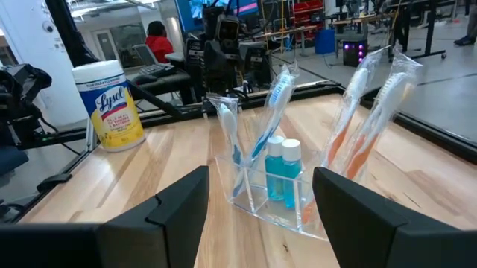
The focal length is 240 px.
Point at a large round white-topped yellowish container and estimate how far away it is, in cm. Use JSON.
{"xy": [100, 77], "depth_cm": 53.9}
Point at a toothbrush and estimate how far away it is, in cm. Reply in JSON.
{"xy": [282, 90], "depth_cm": 27.3}
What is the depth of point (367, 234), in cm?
6.7
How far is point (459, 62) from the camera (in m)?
3.765
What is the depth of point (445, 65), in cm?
376.7
